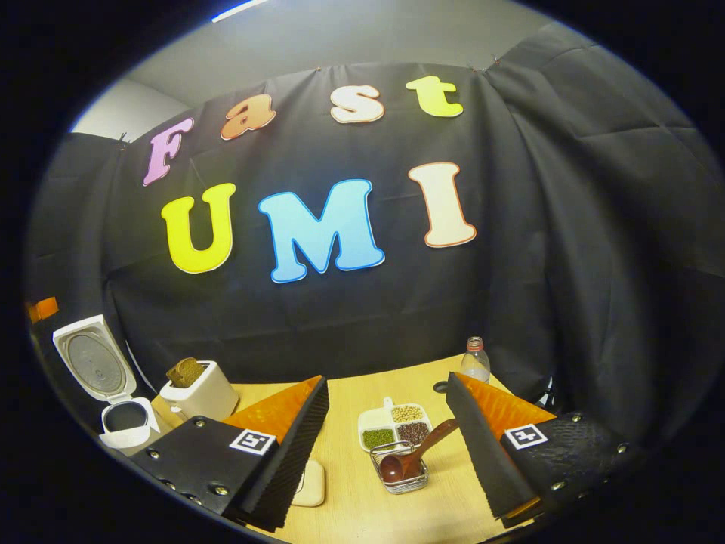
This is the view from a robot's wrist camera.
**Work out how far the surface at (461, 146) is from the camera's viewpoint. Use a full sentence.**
In camera coordinates, the surface at (461, 146) has a depth of 26.0 inches.

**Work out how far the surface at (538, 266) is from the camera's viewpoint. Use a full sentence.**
In camera coordinates, the surface at (538, 266) has a depth of 24.3 inches.

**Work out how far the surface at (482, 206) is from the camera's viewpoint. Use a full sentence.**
In camera coordinates, the surface at (482, 206) has a depth of 26.4 inches.

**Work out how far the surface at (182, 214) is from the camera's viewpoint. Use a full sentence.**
In camera coordinates, the surface at (182, 214) has a depth of 25.1 inches.

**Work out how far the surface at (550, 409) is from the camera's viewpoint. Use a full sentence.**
In camera coordinates, the surface at (550, 409) has a depth of 21.5 inches.

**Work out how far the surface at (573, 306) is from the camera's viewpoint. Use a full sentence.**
In camera coordinates, the surface at (573, 306) has a depth of 19.6 inches.

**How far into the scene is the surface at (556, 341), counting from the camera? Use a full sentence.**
Measured from the camera, the surface at (556, 341) is 22.9 inches away.

